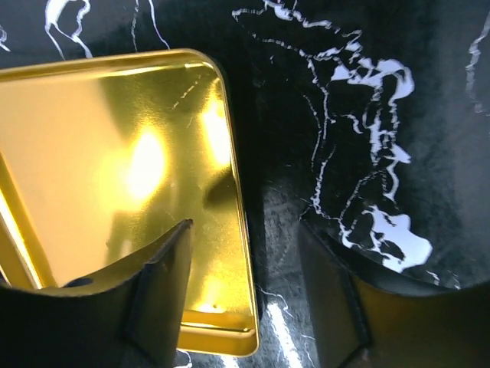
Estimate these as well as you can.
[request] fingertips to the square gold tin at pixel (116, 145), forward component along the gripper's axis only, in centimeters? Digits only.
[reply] 3.7
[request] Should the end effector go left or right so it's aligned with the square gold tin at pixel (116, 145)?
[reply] left
